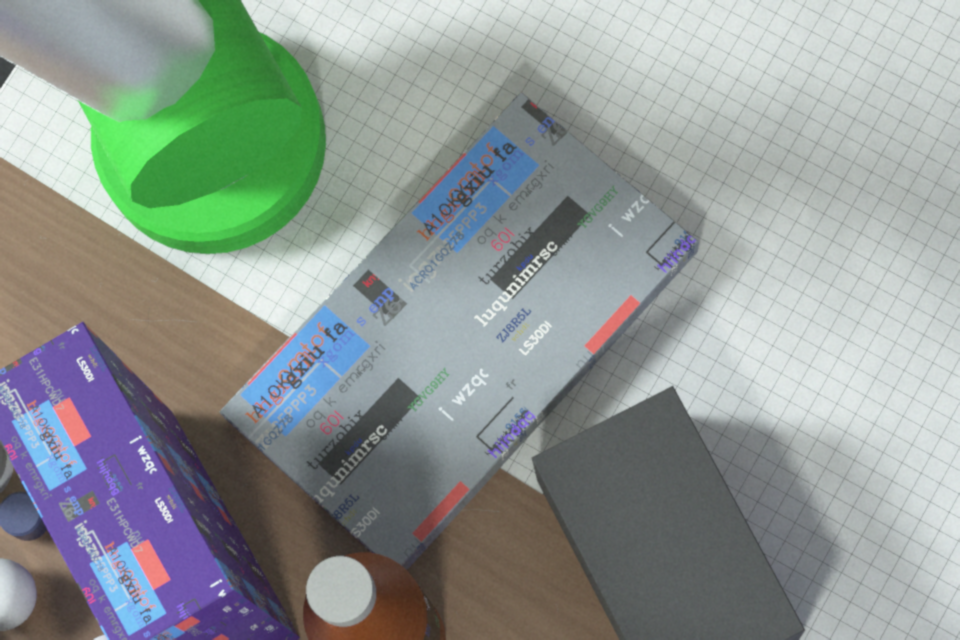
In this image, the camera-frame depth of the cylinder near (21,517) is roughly 1.26 metres.
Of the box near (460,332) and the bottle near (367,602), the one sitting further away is the box.
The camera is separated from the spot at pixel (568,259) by 1.27 metres.
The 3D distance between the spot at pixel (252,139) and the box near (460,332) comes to 0.17 metres.
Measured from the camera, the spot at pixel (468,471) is 1.25 metres away.
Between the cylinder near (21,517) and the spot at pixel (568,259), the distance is 0.34 metres.
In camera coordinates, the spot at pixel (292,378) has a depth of 1.27 metres.
